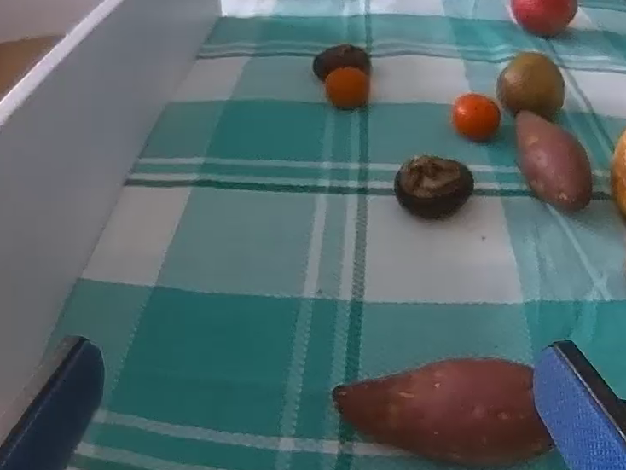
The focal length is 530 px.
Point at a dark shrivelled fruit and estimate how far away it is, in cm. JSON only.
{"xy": [432, 185], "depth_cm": 26.9}
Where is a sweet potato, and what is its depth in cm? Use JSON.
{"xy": [445, 418], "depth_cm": 16.2}
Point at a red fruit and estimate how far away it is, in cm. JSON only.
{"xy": [543, 2], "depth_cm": 42.8}
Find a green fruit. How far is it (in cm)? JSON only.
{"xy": [530, 85], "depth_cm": 32.3}
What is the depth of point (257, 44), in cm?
45.7
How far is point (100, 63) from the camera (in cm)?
27.2
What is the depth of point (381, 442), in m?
0.183
